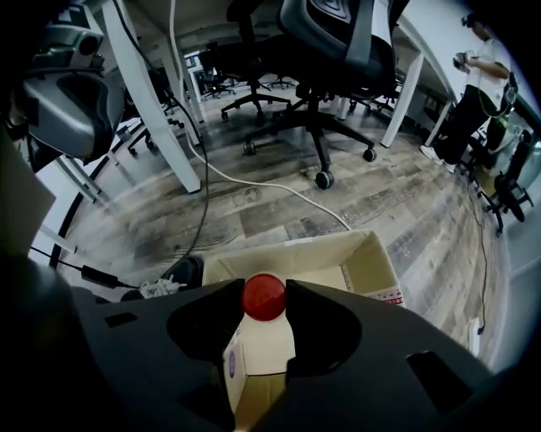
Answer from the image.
Which one is closer to the lens, the spot at (218, 225) or the spot at (195, 108), in this image? the spot at (218, 225)
What's the depth of the spot at (264, 295) in this frame? In mm, please. ~87 millimeters
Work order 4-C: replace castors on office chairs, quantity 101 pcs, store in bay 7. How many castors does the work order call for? The work order calls for 101 pcs.
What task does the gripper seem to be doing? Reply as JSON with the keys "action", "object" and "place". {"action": "holding or placing", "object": "round red object", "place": "over an open box"}
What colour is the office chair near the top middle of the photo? Mostly black
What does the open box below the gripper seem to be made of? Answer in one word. Cardboard
